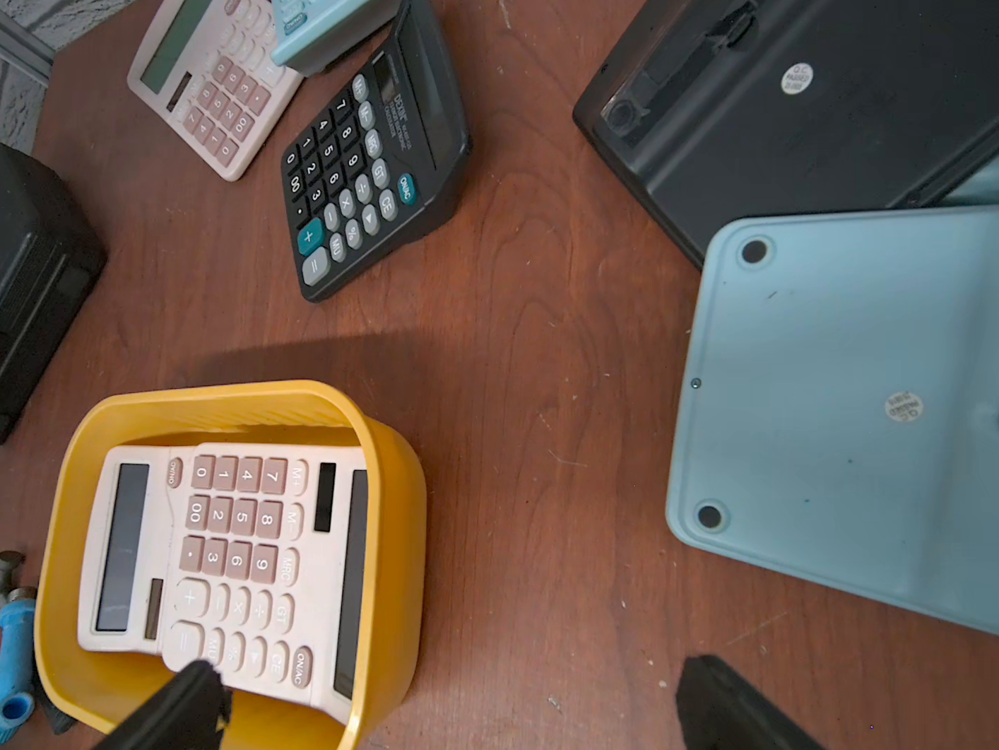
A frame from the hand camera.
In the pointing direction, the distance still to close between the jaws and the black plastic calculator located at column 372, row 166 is 0.25 metres.
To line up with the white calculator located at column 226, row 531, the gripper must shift left.
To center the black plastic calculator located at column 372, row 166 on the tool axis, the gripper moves 0.05 metres left and 0.09 metres up.
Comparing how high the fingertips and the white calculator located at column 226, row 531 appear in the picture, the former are lower.
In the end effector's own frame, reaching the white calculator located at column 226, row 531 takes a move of 0.13 metres left, 0.08 metres down and 0.14 metres forward.
